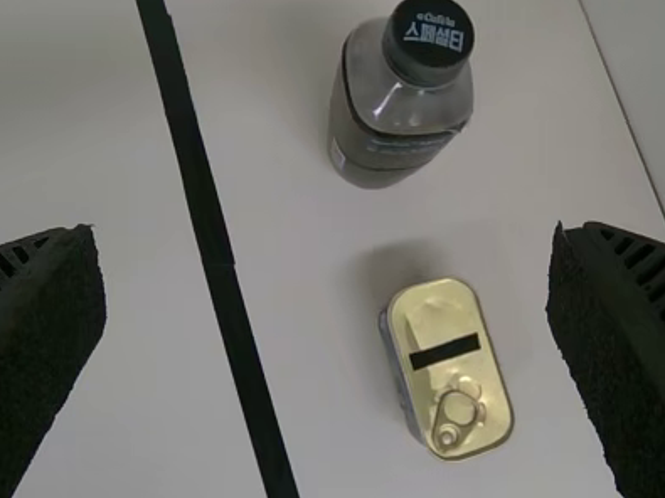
How long does the SPAM tin at x=448, y=379 measure from end to end? Answer in cm.
10 centimetres
gripper aperture needed for the SPAM tin at x=448, y=379? Answer in cm.
6 centimetres
Quick one: depth of the bottle at x=398, y=108? Answer in cm.
32 centimetres
